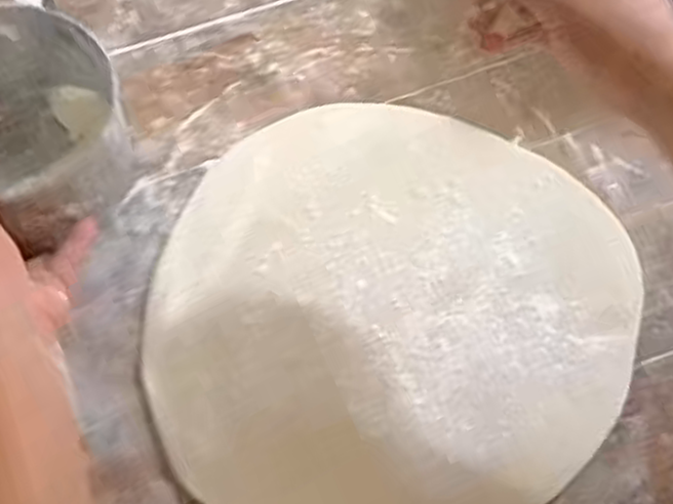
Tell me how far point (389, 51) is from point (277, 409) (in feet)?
0.990

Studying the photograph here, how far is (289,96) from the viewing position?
2.018ft

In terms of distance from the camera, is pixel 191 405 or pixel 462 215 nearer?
pixel 191 405

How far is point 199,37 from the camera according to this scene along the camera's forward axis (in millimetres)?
647

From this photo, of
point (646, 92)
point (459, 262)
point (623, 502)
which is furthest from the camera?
point (459, 262)

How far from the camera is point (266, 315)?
529 millimetres

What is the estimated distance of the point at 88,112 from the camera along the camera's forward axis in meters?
0.577

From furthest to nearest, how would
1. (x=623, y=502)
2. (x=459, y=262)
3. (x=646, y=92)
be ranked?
(x=459, y=262) > (x=623, y=502) > (x=646, y=92)

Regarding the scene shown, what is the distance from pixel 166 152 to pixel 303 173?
0.109 meters

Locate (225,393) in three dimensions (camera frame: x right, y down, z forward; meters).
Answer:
(-0.071, 0.091, 0.507)

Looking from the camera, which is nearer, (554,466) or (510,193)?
(554,466)

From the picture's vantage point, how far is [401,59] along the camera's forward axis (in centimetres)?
62.9

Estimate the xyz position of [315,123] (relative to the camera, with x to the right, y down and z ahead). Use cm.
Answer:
(-1.6, -9.8, 59.3)

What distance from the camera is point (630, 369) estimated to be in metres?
0.512

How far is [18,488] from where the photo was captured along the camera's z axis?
0.368m

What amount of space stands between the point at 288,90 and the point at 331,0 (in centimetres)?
9.7

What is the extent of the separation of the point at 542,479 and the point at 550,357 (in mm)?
79

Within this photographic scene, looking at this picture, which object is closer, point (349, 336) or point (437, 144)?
point (349, 336)

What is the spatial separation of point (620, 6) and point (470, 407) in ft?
0.855

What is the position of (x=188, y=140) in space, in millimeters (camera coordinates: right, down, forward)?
(-114, -86, 604)

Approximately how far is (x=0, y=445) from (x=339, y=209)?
27.8 cm

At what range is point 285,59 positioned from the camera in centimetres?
62.8

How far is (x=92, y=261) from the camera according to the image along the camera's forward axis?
55.2 cm
